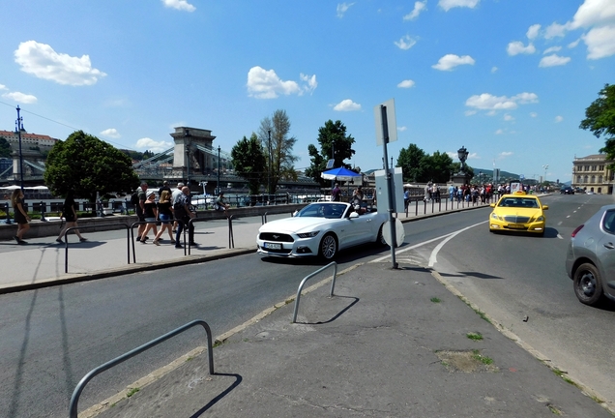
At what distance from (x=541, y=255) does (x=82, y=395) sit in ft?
35.7

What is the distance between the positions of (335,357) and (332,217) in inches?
264

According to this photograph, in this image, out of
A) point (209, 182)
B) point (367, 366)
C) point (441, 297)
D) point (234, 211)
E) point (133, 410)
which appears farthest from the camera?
point (209, 182)

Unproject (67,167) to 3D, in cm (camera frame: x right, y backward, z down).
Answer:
(-2861, -4781, -489)

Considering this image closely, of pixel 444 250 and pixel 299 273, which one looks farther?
pixel 444 250

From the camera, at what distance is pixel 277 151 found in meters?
57.1

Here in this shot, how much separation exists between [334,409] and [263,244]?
6704mm

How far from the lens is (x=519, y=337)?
15.8 feet

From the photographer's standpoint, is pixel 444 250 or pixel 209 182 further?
pixel 209 182

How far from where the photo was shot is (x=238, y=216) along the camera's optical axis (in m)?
23.1

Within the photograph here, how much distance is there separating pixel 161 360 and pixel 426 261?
6.87 metres

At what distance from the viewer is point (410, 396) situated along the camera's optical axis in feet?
10.2

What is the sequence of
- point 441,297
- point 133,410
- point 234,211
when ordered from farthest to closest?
1. point 234,211
2. point 441,297
3. point 133,410

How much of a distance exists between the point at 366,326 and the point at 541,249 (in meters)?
9.43

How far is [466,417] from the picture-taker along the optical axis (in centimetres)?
282

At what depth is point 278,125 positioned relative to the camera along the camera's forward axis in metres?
56.7

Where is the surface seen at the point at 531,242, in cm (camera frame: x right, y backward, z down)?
(732, -1313, 109)

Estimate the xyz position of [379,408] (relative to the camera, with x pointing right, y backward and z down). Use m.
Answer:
(0.53, -2.93, 1.46)

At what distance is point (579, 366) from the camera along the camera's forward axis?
4082 mm

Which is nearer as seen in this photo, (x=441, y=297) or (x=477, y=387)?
(x=477, y=387)

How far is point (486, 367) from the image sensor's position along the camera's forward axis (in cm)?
364

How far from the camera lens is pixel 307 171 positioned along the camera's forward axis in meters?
62.6

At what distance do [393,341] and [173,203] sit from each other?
839cm
